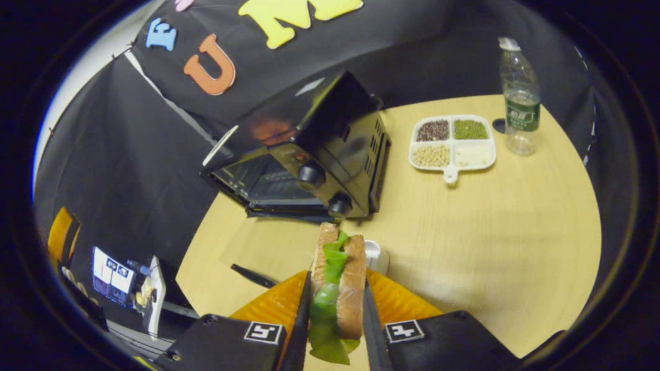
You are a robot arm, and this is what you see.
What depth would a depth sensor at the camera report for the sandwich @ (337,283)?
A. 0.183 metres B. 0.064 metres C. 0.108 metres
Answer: C
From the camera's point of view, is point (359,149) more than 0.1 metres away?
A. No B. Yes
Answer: B
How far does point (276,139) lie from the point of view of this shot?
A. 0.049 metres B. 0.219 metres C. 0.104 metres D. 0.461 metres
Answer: B
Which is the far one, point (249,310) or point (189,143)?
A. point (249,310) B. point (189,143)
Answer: B
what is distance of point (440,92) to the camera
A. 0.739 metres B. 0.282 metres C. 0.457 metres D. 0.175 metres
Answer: C
